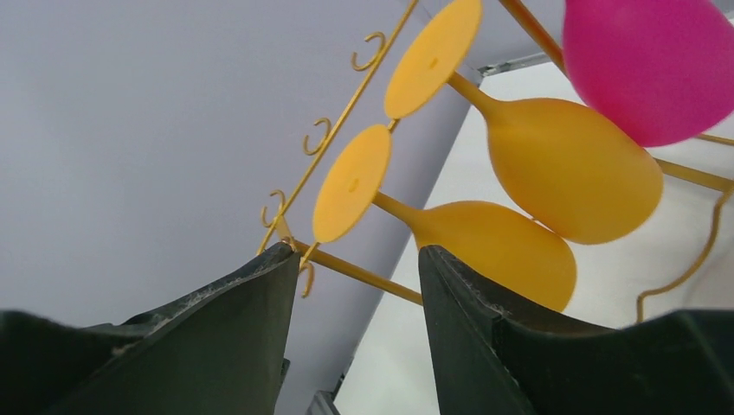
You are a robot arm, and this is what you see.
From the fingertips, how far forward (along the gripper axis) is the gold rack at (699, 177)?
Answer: The gold rack at (699, 177): 17.8 centimeters.
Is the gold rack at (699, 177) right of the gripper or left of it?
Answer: It's right for the gold rack at (699, 177).
